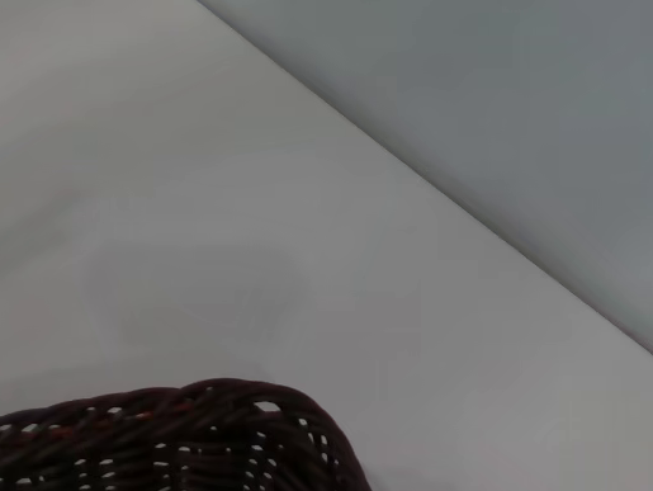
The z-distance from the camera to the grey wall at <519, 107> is 37.3 cm.
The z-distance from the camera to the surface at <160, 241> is 38.6 cm.
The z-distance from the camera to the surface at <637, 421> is 37.1 cm.
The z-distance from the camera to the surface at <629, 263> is 38.3 cm.
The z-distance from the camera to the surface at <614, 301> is 40.5 cm.
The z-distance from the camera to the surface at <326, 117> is 45.8 cm.
